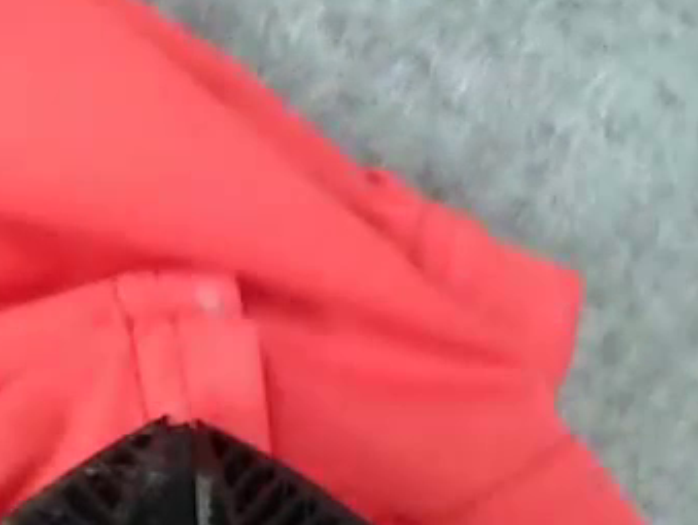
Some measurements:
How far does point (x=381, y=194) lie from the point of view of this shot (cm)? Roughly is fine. The depth is 16 cm.
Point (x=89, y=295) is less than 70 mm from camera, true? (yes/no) No.
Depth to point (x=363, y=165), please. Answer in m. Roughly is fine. Approximately 0.17 m.
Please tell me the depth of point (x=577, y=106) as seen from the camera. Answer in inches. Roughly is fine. The depth is 7 in.
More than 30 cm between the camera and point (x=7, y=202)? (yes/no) No.
